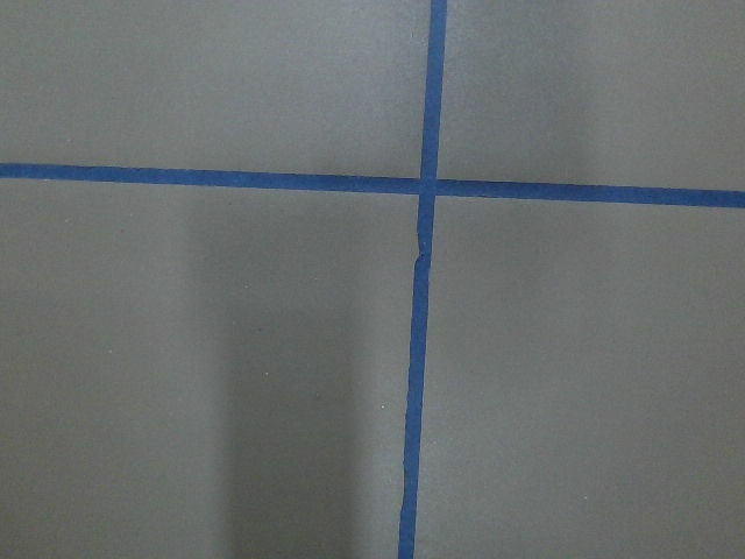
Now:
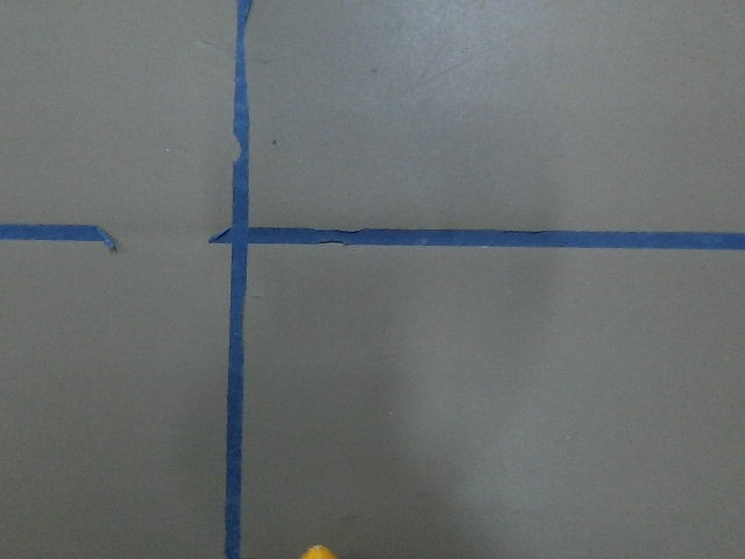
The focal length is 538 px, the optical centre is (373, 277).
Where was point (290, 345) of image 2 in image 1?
out of view
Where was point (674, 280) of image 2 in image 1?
[208, 214]
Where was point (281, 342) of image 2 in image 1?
out of view
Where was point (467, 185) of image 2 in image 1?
[34, 122]
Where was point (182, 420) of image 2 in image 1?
out of view
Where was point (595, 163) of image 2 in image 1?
[143, 105]
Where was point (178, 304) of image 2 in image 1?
out of view
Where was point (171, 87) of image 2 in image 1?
out of view
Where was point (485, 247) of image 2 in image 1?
[49, 179]
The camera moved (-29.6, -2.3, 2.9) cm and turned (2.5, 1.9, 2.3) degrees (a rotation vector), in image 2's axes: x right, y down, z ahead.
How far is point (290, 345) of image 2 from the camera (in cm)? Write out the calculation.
In image 1: out of view, so can't triangulate
Depth ≈ 32.9 cm
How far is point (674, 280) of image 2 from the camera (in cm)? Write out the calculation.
In image 1: (208, 214)
Lens distortion: small
Without the rotation = (208, 214) rotated by (-2.5, -1.9, -2.3) degrees = (187, 244)
Disparity in x = 187 − 674 = -487 px
Pixels from centre = 187 − 373 = -186 px
Depth = (focal length × move right − pixels from centre × move ahead) ÷ disparity = (538 × (-29.6) − (-186) × 2.9) ÷ (-487) = (-15924.8 − (-539.4)) ÷ (-487) = -15385.4 ÷ (-487) = 31.6 cm
